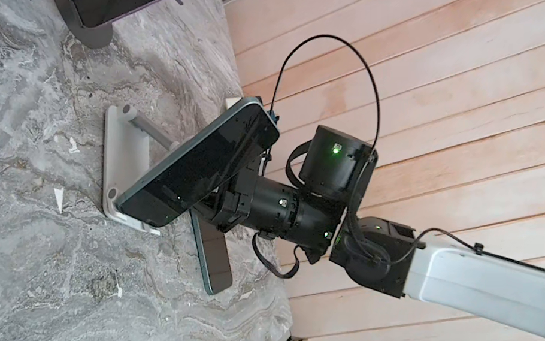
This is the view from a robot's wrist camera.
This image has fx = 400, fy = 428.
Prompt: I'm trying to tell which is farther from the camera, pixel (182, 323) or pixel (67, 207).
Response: Pixel (182, 323).

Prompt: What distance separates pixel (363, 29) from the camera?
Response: 85.8 cm.

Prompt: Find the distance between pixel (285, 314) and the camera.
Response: 74.6 cm.

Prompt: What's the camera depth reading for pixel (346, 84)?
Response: 86.4 cm.

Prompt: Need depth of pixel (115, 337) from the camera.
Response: 31.1 cm.

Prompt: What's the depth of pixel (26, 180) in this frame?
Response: 26.4 cm.

